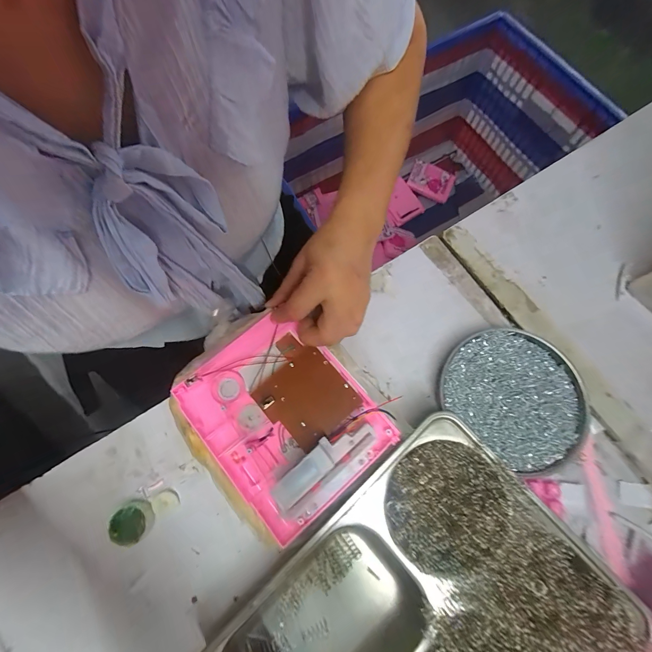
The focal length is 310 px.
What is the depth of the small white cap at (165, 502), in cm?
28.9
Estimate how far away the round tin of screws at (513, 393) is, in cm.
30.8
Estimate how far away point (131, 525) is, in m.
0.271
